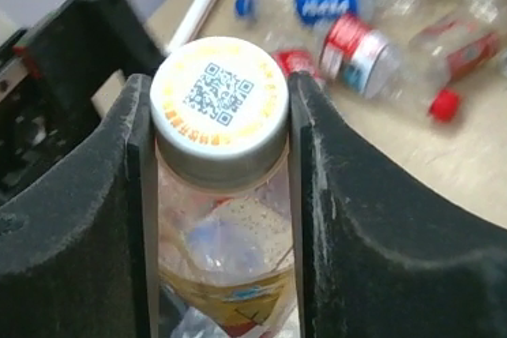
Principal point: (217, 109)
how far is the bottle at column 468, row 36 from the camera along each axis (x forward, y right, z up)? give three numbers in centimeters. (59.2, 25.2, 7.4)
